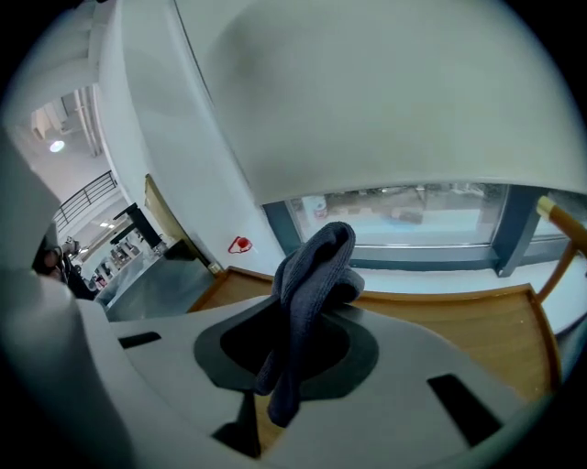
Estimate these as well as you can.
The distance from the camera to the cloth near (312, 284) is 84 millimetres.
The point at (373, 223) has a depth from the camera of 640 millimetres.
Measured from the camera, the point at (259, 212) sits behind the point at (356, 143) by 266 millimetres.
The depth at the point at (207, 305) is 260 millimetres.
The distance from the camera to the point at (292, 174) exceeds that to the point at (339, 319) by 264 millimetres.
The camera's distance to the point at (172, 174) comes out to 260 millimetres.
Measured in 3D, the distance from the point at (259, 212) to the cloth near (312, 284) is 441 millimetres.
